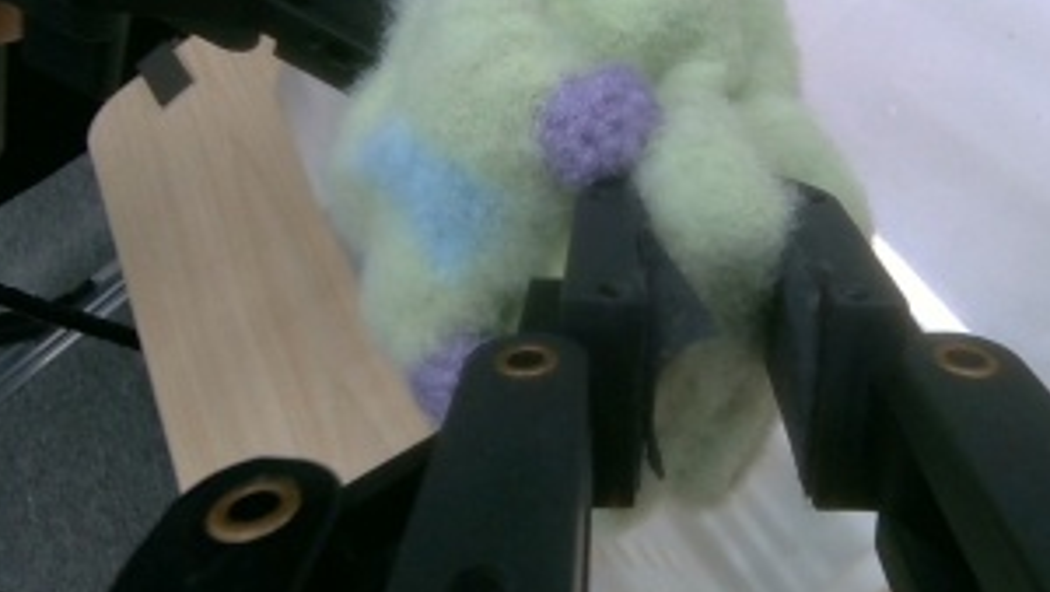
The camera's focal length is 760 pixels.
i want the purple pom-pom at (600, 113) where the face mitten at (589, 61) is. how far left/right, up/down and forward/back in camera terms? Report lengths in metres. 0.002 metres to the left, 0.007 metres up, 0.007 metres forward.
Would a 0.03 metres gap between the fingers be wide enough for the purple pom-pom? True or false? True.
